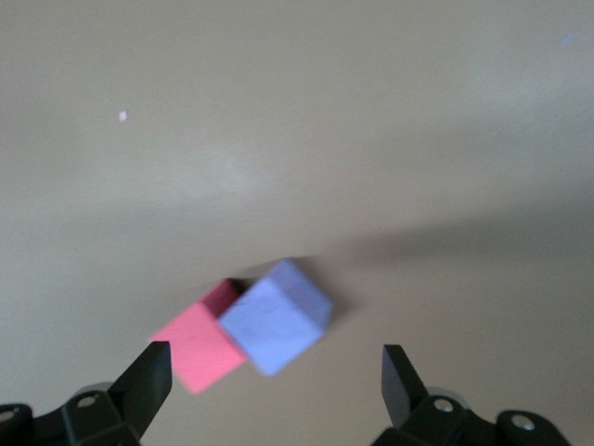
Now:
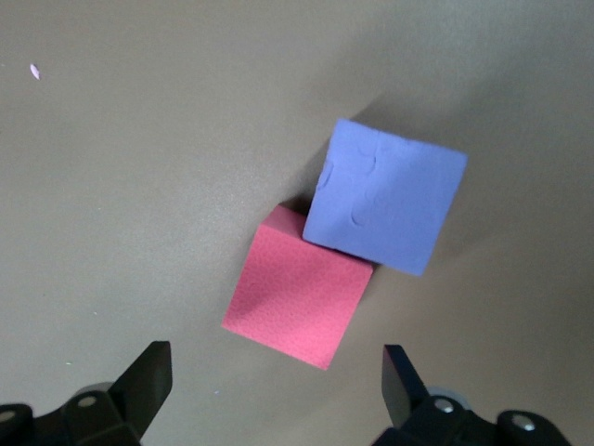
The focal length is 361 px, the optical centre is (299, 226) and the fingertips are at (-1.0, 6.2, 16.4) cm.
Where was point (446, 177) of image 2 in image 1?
[306, 338]
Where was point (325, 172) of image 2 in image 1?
[246, 298]
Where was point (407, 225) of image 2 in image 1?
[275, 349]
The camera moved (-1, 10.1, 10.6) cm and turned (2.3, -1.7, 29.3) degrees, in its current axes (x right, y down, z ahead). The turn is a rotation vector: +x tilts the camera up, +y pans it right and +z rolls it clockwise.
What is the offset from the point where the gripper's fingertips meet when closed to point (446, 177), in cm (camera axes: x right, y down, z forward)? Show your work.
Match in image 1: (306, 338)
Lens distortion: small
Without the rotation = (306, 338) rotated by (-2.3, 1.7, -29.3) degrees = (375, 333)
Parallax in y = 333 − 177 = 156 px
Pixels from centre = 333 − 226 = 107 px
Depth = (focal length × move down − pixels from centre × move ahead) / parallax = (361 × 10.1 − 107 × 10.6) / 156 = (3646.1 − 1134.2) / 156 = 2511.9 / 156 = 16.1 cm
Right of the camera = (x − centre x) × depth / focal length = (446 − 299) × 16.1 / 361 = 6.6 cm
Down from the camera = (y − centre y) × depth / focal length = (177 − 226) × 16.1 / 361 = -2.2 cm
Offset = (right, down, depth) − fingertips = (6.6, -2.2, 16.1) − (-1.0, 6.2, 16.4) = (7.6, -8.4, -0.3) cm
Would closing now pinch that exact spot? no
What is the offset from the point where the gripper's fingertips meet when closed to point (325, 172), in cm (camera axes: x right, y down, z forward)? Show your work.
Match in image 1: (246, 298)
Lens distortion: small
Without the rotation = (246, 298) rotated by (-2.3, 1.7, -29.3) degrees = (302, 327)
Parallax in y = 327 − 172 = 155 px
Pixels from centre = 327 − 226 = 101 px
Depth = (focal length × move down − pixels from centre × move ahead) / parallax = (361 × 10.1 − 101 × 10.6) / 155 = (3646.1 − 1070.6) / 155 = 2575.5 / 155 = 16.6 cm
Right of the camera = (x − centre x) × depth / focal length = (325 − 299) × 16.6 / 361 = 1.2 cm
Down from the camera = (y − centre y) × depth / focal length = (172 − 226) × 16.6 / 361 = -2.5 cm
Offset = (right, down, depth) − fingertips = (1.2, -2.5, 16.6) − (-1.0, 6.2, 16.4) = (2.2, -8.7, 0.2) cm
Would closing now pinch that exact spot? no
